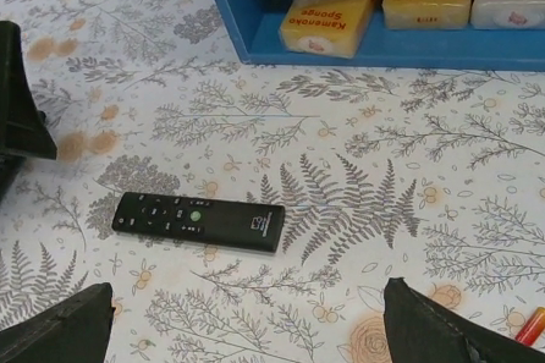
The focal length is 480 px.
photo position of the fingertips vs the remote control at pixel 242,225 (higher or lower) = lower
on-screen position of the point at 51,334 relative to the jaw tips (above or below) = below
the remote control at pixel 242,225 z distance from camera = 0.380 meters
